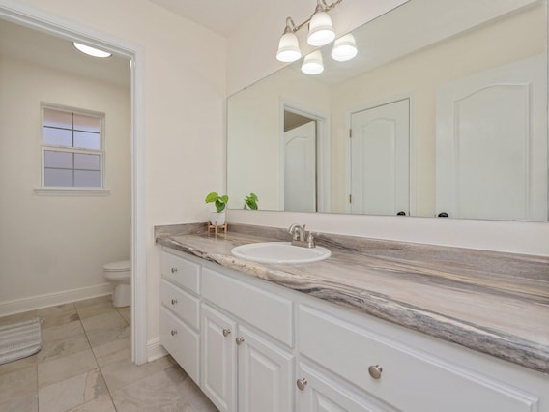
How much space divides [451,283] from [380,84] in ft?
3.05

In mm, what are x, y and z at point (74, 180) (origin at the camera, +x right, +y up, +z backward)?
(-2210, 283, -2815)

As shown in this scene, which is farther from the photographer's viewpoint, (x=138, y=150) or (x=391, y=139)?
(x=138, y=150)

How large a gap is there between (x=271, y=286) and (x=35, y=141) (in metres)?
2.97

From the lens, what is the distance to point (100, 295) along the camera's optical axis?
2861mm

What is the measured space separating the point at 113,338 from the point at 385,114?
2406mm

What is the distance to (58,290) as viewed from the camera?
261 cm

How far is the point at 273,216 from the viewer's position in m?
1.81

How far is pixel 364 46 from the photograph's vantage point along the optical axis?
133 centimetres

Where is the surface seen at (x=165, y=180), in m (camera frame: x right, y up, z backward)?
(-0.77, 0.18, -1.82)

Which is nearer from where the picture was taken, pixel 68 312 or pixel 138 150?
pixel 138 150

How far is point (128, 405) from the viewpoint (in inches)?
52.6

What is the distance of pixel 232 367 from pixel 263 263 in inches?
19.7

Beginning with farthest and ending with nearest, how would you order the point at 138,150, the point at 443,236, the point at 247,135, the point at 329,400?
the point at 247,135 → the point at 138,150 → the point at 443,236 → the point at 329,400

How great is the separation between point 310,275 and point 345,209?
63 cm

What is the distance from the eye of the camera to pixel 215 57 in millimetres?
2108

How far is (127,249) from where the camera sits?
306 centimetres

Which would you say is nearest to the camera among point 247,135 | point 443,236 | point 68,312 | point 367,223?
point 443,236

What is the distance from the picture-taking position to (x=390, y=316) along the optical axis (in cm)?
62

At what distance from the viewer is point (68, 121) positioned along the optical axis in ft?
9.05

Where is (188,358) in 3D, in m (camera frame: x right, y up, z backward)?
(-0.47, -0.83, -1.41)

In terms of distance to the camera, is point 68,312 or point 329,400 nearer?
point 329,400

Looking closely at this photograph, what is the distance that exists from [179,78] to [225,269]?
1495mm
